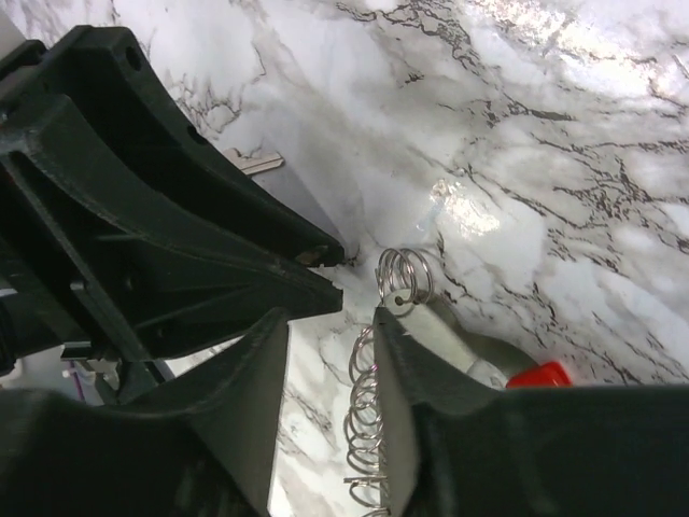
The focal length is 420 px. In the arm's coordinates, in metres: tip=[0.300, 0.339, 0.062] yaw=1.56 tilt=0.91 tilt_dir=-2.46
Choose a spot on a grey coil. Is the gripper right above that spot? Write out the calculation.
Grey coil: pixel (398, 271)
Spot straight below the gripper: (399, 288)
Offset right in the picture ≈ 0.000 m
Offset up in the picture ≈ 0.007 m
Picture right, in the arm's axes = (cos(yaw), sin(yaw)) = (cos(1.56), sin(1.56)) = (0.011, 1.000)
Picture up, in the arm's axes = (-sin(yaw), cos(yaw)) = (-1.000, 0.011)
Move = offset right × picture right + offset up × picture up = 0.000 × (0.011, 1.000) + 0.007 × (-1.000, 0.011) = (-0.007, 0.000) m
Goal = tip + move = (0.300, 0.339) + (-0.007, 0.000) = (0.293, 0.339) m
Length of the move = √((-0.007)² + 0.000²) = 0.007 m
Lined up (within 0.02 m)? 0.007 < 0.02, so yes
